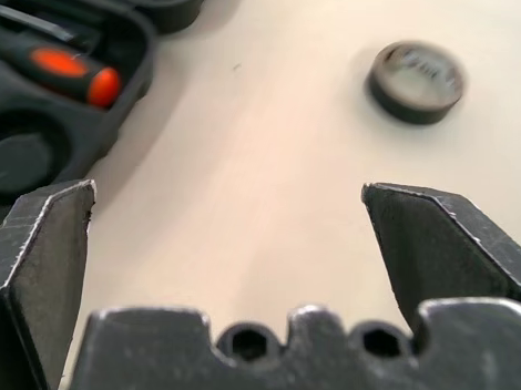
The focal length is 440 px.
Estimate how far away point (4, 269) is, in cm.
6.0
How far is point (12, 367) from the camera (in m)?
0.063
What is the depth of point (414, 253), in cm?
8.3
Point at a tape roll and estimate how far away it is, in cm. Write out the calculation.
Location: (417, 82)
Edges: (381, 50), (449, 111)
Size in pixels = √((449 - 381)² + (111 - 50)²) = 91 px
Real size ≈ 5.3 cm
Depth = focal length × real size / size in pixels = 440 × 5.3 / 91 = 25.6 cm
